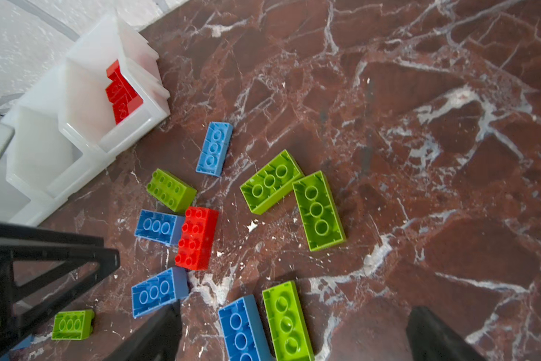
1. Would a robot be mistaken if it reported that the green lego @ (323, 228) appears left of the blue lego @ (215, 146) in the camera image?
yes
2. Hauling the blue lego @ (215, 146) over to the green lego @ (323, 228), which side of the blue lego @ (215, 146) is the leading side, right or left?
right
